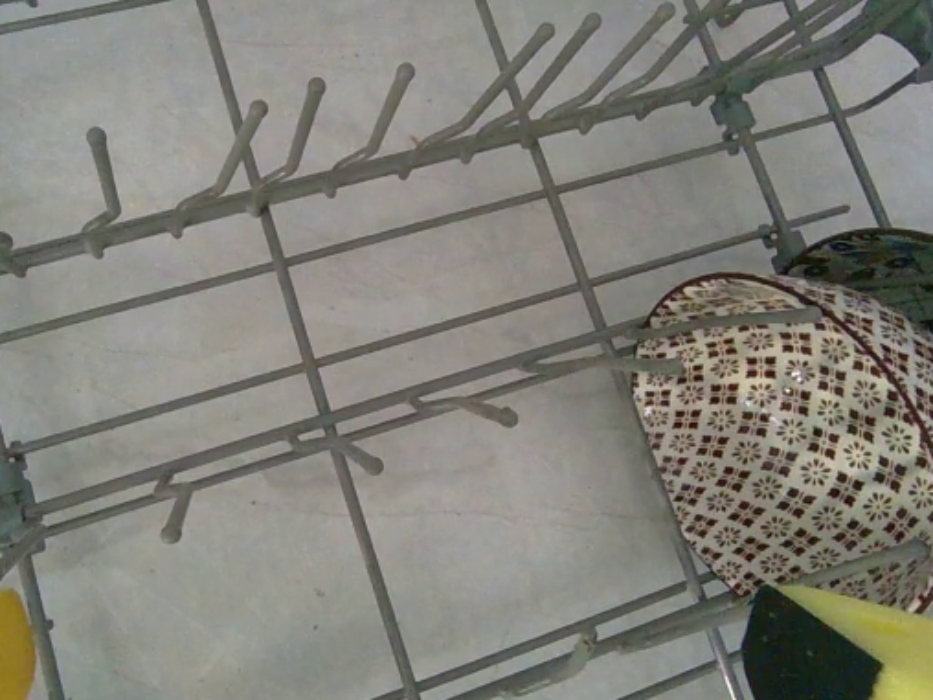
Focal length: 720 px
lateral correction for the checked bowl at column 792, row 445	right
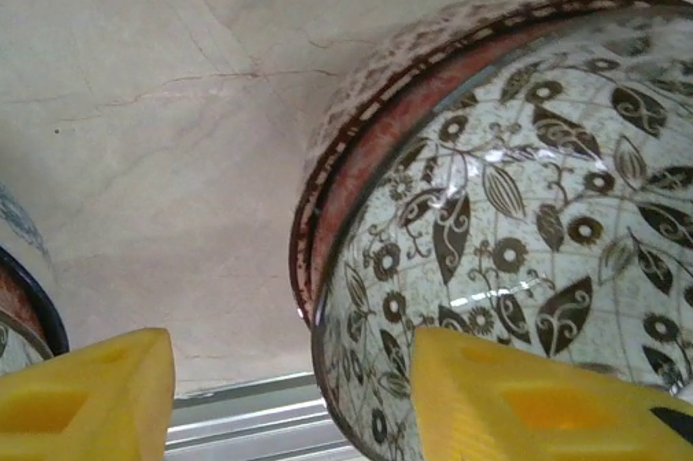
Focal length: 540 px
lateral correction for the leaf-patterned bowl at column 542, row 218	right
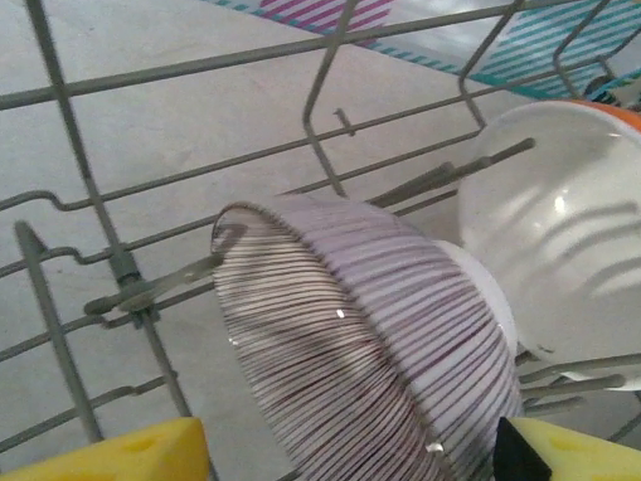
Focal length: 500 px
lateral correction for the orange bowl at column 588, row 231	right
